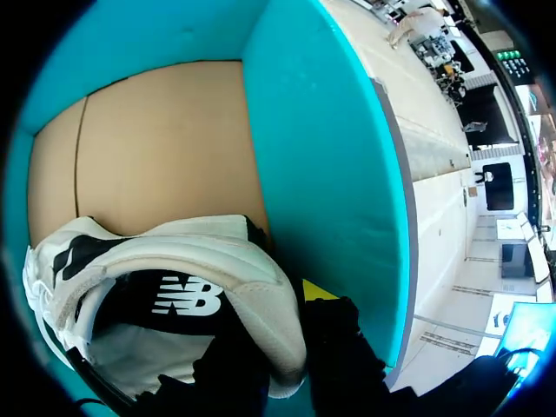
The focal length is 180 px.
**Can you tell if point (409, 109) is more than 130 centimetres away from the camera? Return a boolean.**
true

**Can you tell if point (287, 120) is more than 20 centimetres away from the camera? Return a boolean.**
false

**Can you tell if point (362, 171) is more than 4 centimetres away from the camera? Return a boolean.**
true

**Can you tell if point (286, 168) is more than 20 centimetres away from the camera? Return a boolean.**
false

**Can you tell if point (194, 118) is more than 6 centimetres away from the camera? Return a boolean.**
true

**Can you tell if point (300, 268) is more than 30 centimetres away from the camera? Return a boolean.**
false

